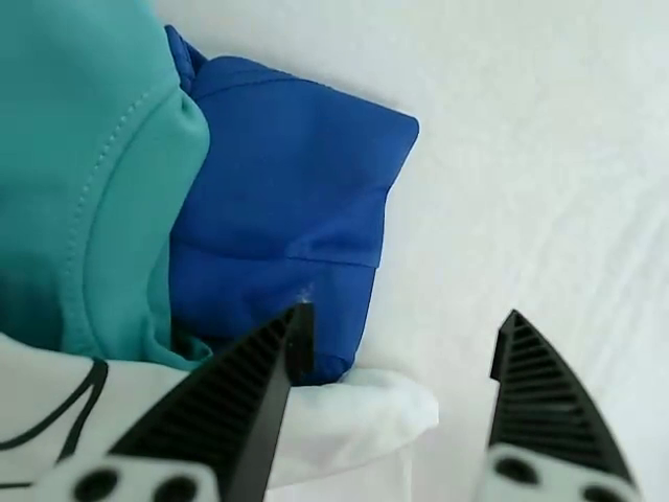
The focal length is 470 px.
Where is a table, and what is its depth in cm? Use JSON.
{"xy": [544, 157], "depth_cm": 17.6}
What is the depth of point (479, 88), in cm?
17.1
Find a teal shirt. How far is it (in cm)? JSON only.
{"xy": [85, 157], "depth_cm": 12.6}
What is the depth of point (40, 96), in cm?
12.3
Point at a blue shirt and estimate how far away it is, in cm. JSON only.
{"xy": [283, 209], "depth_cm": 15.9}
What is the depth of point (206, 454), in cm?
8.2
